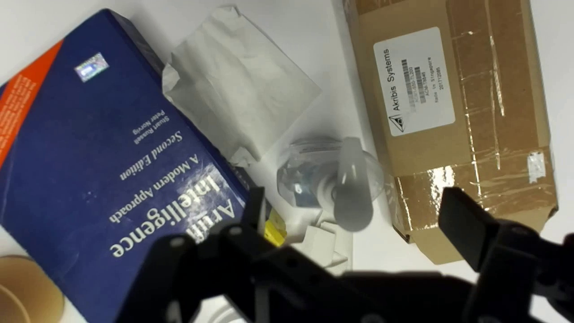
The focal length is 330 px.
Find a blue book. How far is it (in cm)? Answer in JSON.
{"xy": [118, 180], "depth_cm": 27.6}
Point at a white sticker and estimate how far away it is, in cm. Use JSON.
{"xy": [409, 55], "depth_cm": 26.1}
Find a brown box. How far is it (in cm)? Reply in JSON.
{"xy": [481, 153], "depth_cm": 27.4}
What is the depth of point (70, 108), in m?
0.27
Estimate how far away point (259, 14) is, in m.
0.30
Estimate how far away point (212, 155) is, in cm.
27.3
